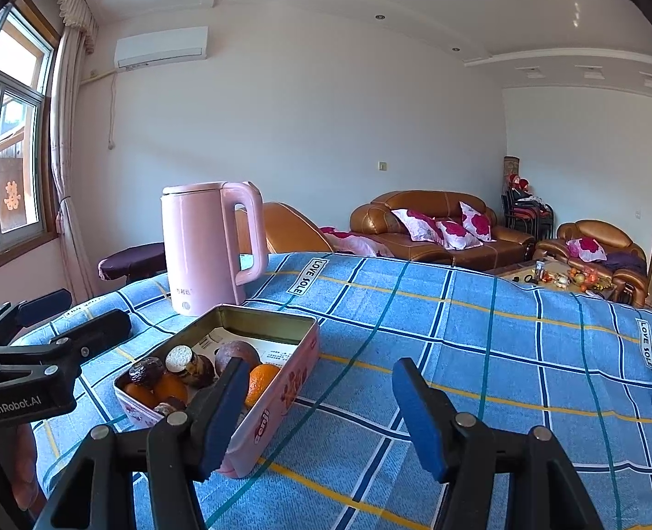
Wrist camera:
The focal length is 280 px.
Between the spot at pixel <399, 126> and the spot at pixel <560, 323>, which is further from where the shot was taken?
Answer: The spot at pixel <399, 126>
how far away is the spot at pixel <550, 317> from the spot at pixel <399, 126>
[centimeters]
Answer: 289.5 cm
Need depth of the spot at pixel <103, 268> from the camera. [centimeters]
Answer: 141.1 cm
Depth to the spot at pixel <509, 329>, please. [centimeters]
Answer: 32.3 cm
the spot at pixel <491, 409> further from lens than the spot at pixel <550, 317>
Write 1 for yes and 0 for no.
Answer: 0
